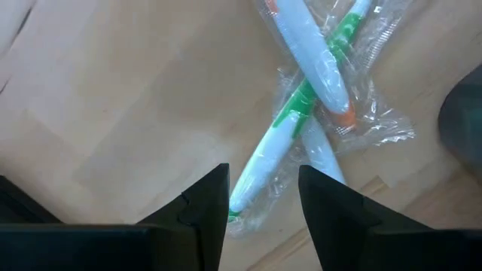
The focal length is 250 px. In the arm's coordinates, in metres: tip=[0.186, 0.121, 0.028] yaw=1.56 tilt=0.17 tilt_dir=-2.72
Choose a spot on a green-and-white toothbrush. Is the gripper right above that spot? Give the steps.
Green-and-white toothbrush: pixel (280, 135)
Spot straight below the gripper: (265, 169)
Offset right in the image ≈ 0.008 m
Offset up in the image ≈ 0.018 m
Image right, in the arm's axes = (cos(yaw), sin(yaw)) = (cos(1.56), sin(1.56)) = (0.011, 1.000)
Image up, in the arm's axes = (-sin(yaw), cos(yaw)) = (-1.000, 0.011)
Move = offset right · image right + offset up · image up = 0.008 · (0.011, 1.000) + 0.018 · (-1.000, 0.011) = (-0.018, 0.008) m
Goal = tip + move = (0.186, 0.121) + (-0.018, 0.008) = (0.168, 0.129) m
Length of the move = √((-0.018)² + 0.008²) = 0.01970 m
Lined up (within 0.02 m)? 0.01970 < 0.02, so yes
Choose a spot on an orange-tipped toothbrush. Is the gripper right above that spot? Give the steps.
Orange-tipped toothbrush: pixel (316, 64)
Spot straight below the gripper: (265, 169)
Offset right in the image ≈ 0.021 m
Offset up in the image ≈ 0.050 m
Image right, in the arm's axes = (cos(yaw), sin(yaw)) = (cos(1.56), sin(1.56)) = (0.011, 1.000)
Image up, in the arm's axes = (-sin(yaw), cos(yaw)) = (-1.000, 0.011)
Move = offset right · image right + offset up · image up = 0.021 · (0.011, 1.000) + 0.050 · (-1.000, 0.011) = (-0.050, 0.022) m
Goal = tip + move = (0.186, 0.121) + (-0.050, 0.022) = (0.136, 0.143) m
Length of the move = √((-0.050)² + 0.022²) = 0.055 m
Lined up (within 0.02 m)? 0.055 ≥ 0.02, so no
